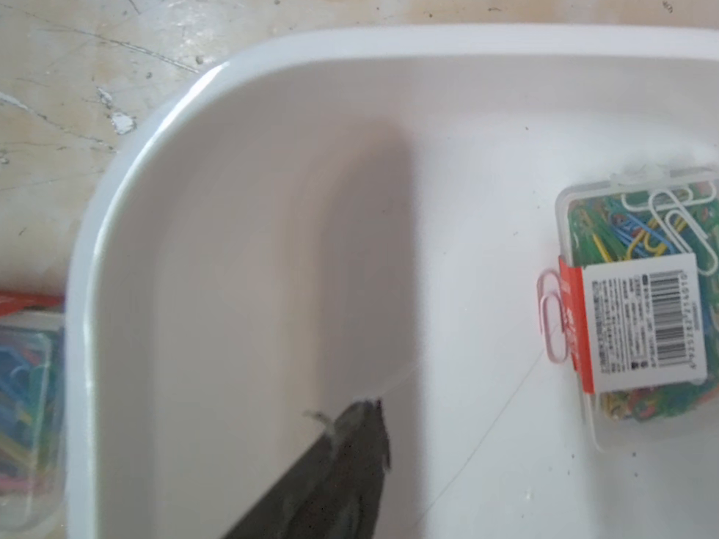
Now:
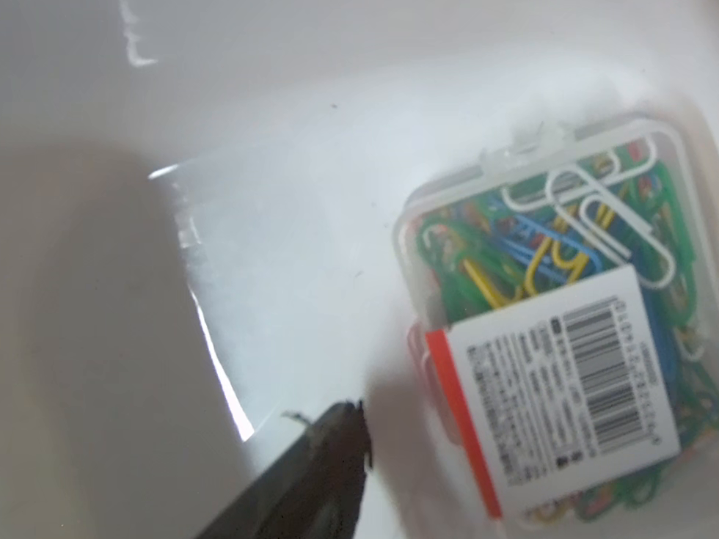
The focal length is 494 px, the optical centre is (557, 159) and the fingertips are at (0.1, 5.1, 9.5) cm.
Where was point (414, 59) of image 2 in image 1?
[578, 109]
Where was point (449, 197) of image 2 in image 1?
[589, 194]
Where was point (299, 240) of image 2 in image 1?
[486, 200]
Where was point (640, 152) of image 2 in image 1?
[706, 189]
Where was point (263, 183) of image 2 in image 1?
[471, 162]
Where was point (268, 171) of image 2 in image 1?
[476, 155]
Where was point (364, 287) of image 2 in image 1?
[522, 238]
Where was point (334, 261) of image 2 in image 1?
[505, 220]
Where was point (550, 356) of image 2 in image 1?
[638, 297]
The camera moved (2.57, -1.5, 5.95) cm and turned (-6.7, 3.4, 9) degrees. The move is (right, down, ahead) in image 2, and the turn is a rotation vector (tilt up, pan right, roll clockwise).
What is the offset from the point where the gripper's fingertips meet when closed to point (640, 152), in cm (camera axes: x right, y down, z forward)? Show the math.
Same point in image 1: (706, 189)
Lens distortion: small
With the camera's turn undone = (706, 189) rotated by (6.7, -3.4, -9) degrees = (673, 110)
Shift in y = 110 - 152 = -42 px
Pixels from centre = 110 - 159 = -49 px
Depth = (focal length · move down - pixels from centre · move ahead) / shift = (494 · (-1.5) - (-49) · 5.95) / (-42) = (-741 - (-291.55)) / (-42) = -449.45 / (-42) = 10.7 cm
Right of the camera = (x - centre x) · depth / focal length = (640 - 557) · 10.7 / 494 = 1.8 cm
Down from the camera = (y - centre y) · depth / focal length = (152 - 159) · 10.7 / 494 = -0.2 cm
From the fingertips = (right, down, depth) - fingertips = (1.8, -0.2, 10.7) - (0.1, 5.1, 9.5) = (1.7, -5.3, 1.2) cm
Between the fingers? no
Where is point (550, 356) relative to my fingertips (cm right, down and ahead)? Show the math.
Same point in image 1: (638, 297)
Lens distortion: small
With the camera's turn undone = (638, 297) rotated by (6.7, -3.4, -9) degrees = (622, 224)
Shift in y = 224 - 356 = -132 px
Pixels from centre = 224 - 159 = 65 px
Depth = (focal length · move down - pixels from centre · move ahead) / shift = (494 · (-1.5) - 65 · 5.95) / (-132) = (-741 - 386.75) / (-132) = -1127.75 / (-132) = 8.5 cm
Right of the camera ≈ -0.1 cm
Down from the camera ≈ 3.2 cm
From the fingertips = (right, down, depth) - fingertips = (-0.1, 3.2, 8.5) - (0.1, 5.1, 9.5) = (-0.2, -1.9, -1.0) cm
Between the fingers? no
